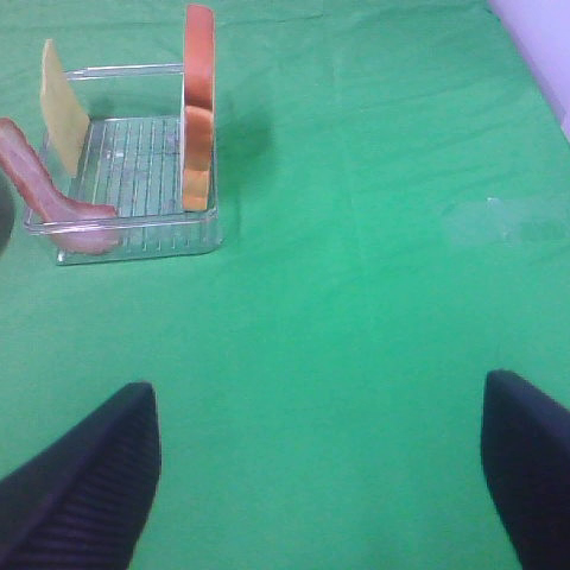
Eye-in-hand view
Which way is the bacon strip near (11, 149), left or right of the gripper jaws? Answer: Left
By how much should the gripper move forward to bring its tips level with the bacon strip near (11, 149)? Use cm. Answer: About 30.5 centimeters
